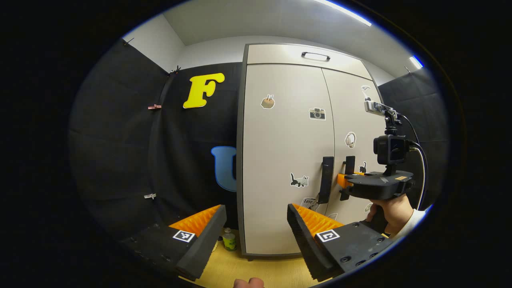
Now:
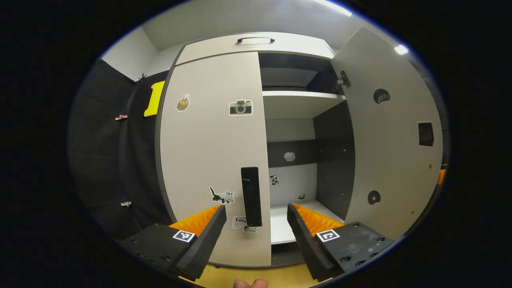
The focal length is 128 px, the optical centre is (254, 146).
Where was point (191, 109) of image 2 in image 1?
[276, 108]
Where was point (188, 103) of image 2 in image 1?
[273, 103]
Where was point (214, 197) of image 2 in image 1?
[292, 182]
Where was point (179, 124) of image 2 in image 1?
[265, 120]
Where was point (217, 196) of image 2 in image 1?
[295, 181]
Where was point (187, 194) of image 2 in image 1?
[266, 181]
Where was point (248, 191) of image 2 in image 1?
[326, 173]
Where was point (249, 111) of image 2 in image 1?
[323, 117]
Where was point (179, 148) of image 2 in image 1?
[265, 140]
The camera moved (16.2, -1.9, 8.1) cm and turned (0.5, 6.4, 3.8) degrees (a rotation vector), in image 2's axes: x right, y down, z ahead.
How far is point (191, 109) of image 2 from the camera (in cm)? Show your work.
Same point in image 1: (276, 108)
Lens distortion: too large to triangulate
Depth by eye ~ 25.8 cm
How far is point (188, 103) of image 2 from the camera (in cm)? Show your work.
Same point in image 1: (273, 103)
Lens distortion: too large to triangulate
Depth by eye ~ 25.9 cm
